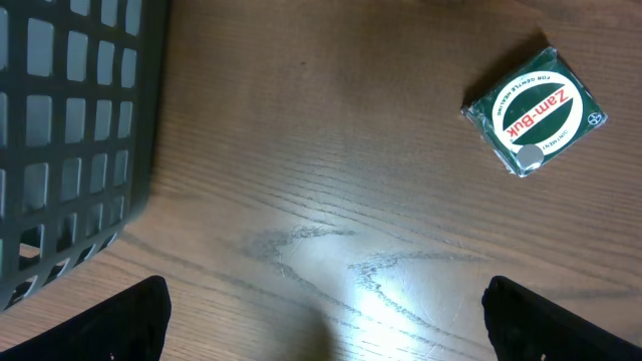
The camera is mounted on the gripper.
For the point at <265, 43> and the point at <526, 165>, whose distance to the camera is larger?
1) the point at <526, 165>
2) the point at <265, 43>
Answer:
2
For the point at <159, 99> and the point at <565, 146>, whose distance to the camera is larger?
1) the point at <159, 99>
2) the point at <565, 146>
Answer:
1
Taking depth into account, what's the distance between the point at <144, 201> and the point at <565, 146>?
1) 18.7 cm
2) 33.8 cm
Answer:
2
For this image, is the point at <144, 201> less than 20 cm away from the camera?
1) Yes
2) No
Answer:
2
